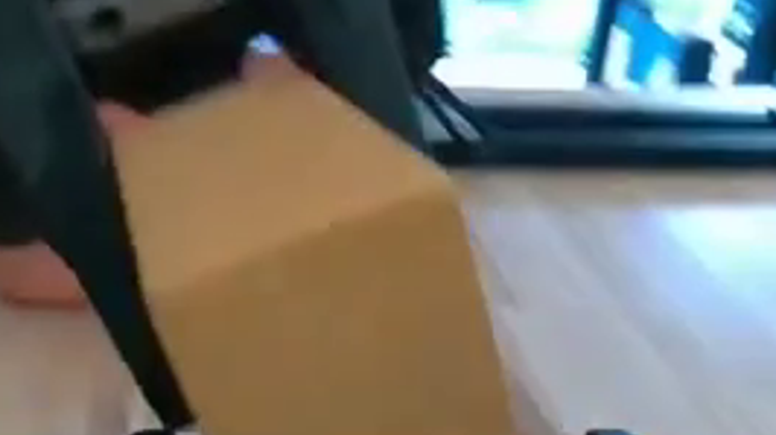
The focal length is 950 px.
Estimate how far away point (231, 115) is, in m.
0.12
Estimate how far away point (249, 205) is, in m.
0.09
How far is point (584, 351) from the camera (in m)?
0.44
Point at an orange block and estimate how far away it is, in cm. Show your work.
Pixel: (313, 290)
Edge pixels: (162, 338), (464, 237)
Size in the image = √((464 − 162)² + (338 − 237)²) = 318 px
Real size ≈ 2.8 cm
Distance from the camera = focal length × real size ÷ size in the image = 950 × 2.8 ÷ 318 = 8.4 cm
